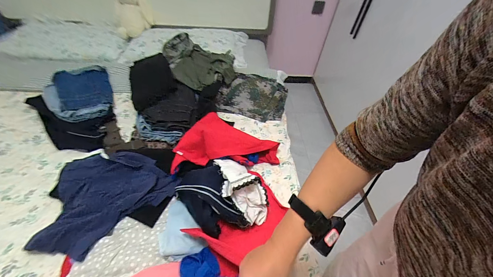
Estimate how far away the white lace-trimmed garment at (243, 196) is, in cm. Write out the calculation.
Opposite edges: (213, 160), (267, 214)
Actual span ≈ 25.0 cm
Span in the image = √((267 − 213)² + (214 − 160)²) = 76 px
Focal length ≈ 220 px
Distance = focal length × actual span ÷ span in the image = 220 × 25.0 ÷ 76 = 72.4 cm
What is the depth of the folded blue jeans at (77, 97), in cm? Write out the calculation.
Opposite edges: (42, 95), (113, 95)
Actual span ≈ 34.3 cm
Span in the image = 113 − 42 = 71 px
Distance = focal length × actual span ÷ span in the image = 220 × 34.3 ÷ 71 = 106.3 cm
